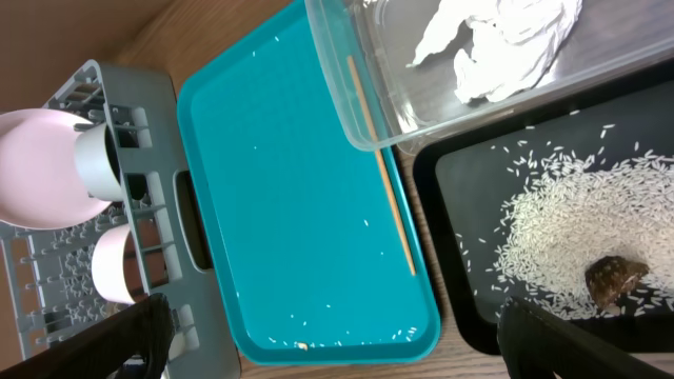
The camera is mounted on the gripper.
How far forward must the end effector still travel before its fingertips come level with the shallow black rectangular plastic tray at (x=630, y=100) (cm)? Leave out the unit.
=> 19.0
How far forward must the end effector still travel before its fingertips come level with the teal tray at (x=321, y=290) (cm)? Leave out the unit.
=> 25.3
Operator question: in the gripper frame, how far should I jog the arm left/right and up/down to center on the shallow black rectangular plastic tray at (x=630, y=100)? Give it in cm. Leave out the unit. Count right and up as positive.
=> [22.2, 2.5]
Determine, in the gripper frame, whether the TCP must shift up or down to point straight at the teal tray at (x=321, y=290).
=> down
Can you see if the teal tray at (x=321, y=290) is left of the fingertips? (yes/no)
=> Yes
